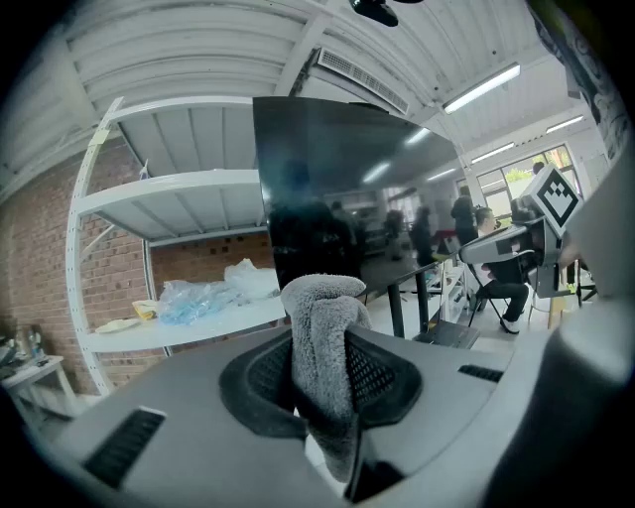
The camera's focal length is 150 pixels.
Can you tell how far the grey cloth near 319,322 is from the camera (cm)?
About 9.4 centimeters

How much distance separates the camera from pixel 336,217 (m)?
About 0.411 meters

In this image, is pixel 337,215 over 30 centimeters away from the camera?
Yes

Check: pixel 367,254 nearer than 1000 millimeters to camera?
Yes

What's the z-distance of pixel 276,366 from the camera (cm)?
About 8.0 centimeters

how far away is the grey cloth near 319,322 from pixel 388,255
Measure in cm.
About 44.4 centimeters

